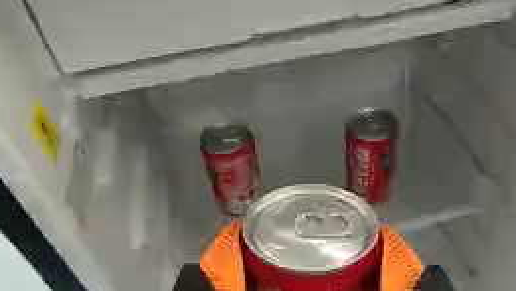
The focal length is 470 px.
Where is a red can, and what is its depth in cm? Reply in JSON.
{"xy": [370, 135], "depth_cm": 48.6}
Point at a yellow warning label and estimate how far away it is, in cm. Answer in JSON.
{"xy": [46, 133], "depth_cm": 29.1}
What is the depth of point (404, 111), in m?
0.745
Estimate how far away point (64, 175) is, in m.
0.307
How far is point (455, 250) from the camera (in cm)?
69.7
